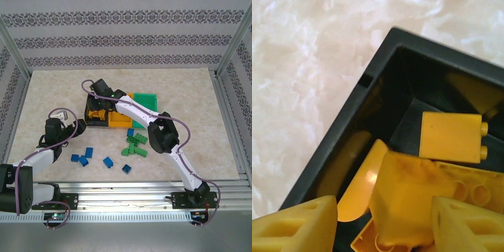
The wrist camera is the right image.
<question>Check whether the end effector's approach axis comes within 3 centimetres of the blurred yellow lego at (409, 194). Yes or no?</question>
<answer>Yes.</answer>
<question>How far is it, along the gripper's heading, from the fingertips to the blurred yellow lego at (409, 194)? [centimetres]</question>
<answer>1.9 centimetres.</answer>
